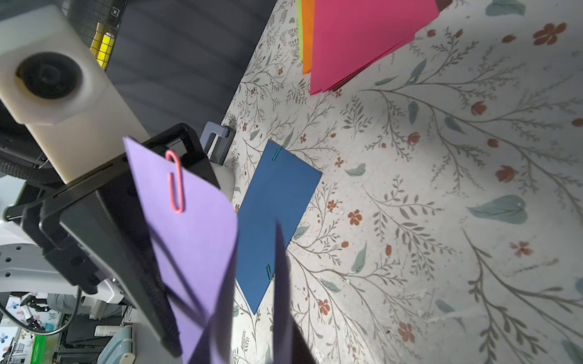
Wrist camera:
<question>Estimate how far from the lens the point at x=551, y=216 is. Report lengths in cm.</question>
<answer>20.3 cm</answer>
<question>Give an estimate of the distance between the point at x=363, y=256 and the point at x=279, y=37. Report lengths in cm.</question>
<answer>43.4 cm</answer>
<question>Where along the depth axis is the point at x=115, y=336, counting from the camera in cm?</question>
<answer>75.4 cm</answer>
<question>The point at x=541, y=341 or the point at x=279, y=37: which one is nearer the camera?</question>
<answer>the point at x=541, y=341</answer>
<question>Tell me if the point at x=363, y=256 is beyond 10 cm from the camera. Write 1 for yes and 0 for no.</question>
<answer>1</answer>
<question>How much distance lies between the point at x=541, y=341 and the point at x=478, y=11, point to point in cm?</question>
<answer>24.2 cm</answer>
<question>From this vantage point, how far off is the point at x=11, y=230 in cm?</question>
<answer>26.4 cm</answer>
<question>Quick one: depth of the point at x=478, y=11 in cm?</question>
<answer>26.7 cm</answer>
